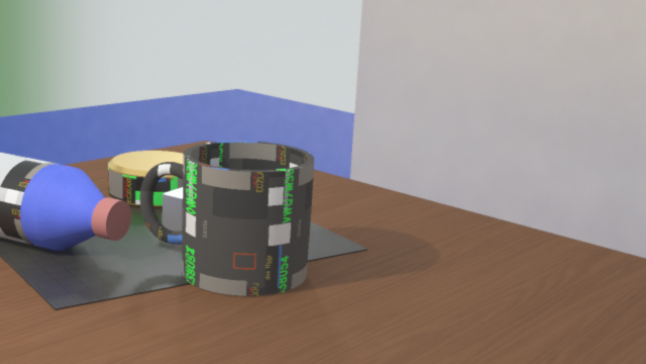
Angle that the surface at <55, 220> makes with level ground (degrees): 89
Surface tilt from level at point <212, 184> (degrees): 90
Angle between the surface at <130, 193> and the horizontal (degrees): 90
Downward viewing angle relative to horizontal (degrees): 15
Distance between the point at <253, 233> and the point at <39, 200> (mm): 165
